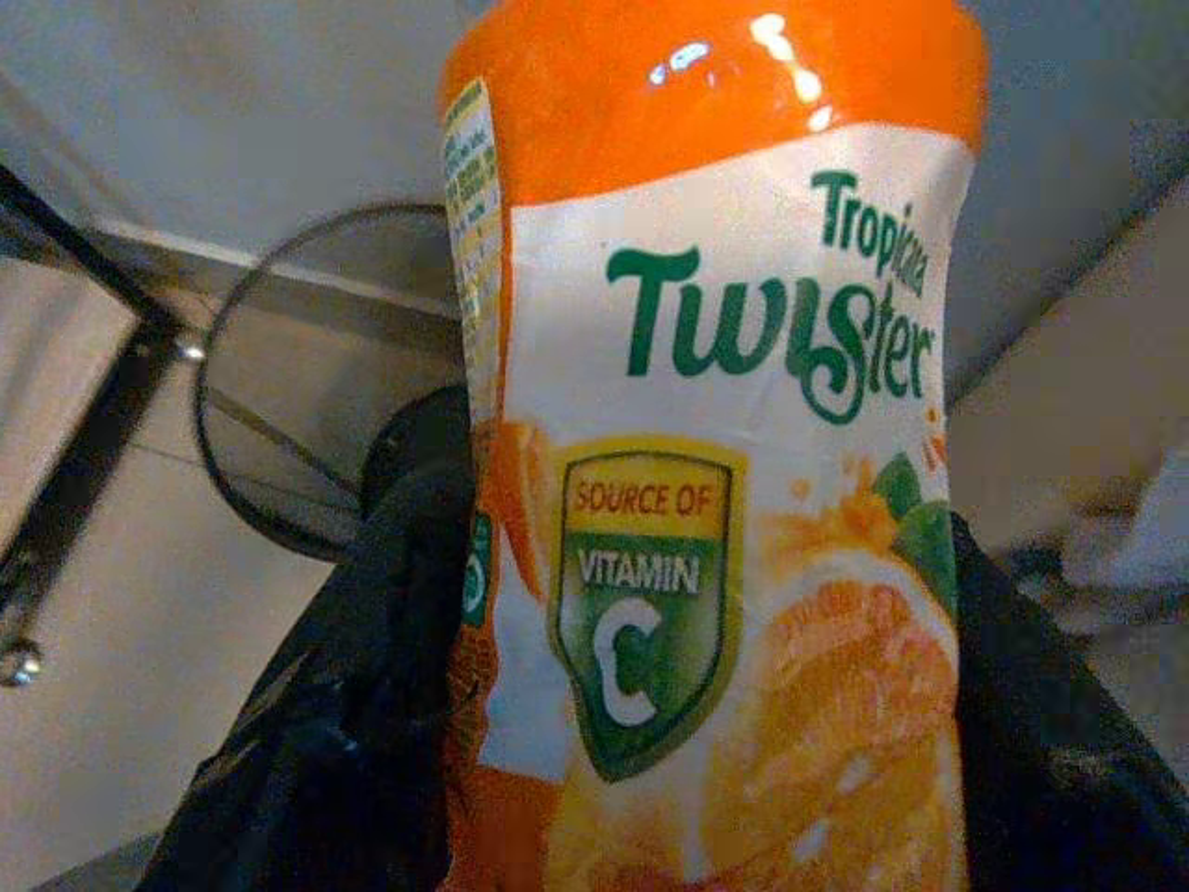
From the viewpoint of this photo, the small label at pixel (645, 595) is 5.9 centimeters away.
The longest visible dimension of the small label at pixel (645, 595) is 2.6 centimeters.
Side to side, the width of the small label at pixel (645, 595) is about 1.4 centimeters.
